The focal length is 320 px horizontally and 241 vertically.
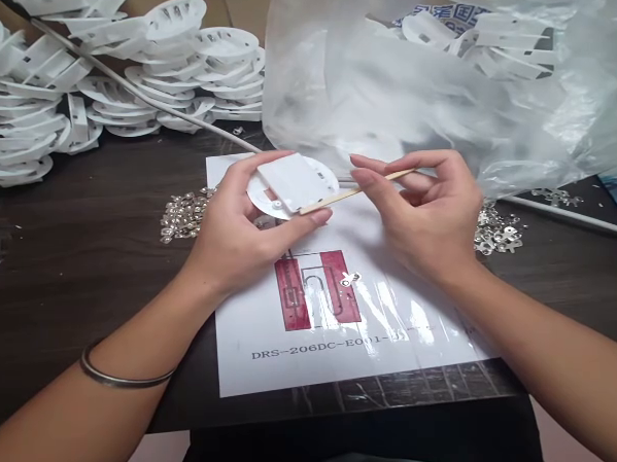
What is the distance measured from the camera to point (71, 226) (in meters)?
0.310

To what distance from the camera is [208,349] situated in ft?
0.811

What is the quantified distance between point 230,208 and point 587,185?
0.348 m

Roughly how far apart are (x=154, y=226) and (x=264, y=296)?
139mm

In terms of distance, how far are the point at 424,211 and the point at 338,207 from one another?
0.342 ft

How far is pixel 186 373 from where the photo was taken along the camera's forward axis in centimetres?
23.9

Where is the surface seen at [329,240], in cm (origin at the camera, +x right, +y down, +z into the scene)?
(1.9, 1.2, 29.4)

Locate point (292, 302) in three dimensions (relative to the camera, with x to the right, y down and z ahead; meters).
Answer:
(-0.013, 0.078, 0.264)

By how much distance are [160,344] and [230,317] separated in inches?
2.50

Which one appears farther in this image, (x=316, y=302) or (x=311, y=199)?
(x=316, y=302)

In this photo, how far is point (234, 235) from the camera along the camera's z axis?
212 mm

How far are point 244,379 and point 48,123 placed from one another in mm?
366

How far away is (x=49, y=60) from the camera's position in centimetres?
28.5

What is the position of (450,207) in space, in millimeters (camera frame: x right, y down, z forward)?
(92, -20, 211)

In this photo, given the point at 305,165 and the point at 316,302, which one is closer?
the point at 305,165

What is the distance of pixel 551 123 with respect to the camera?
0.274 meters

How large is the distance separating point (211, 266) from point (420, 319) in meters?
0.170

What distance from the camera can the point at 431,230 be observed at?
21.5 cm

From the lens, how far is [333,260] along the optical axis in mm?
283

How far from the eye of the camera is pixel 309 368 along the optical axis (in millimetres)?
237
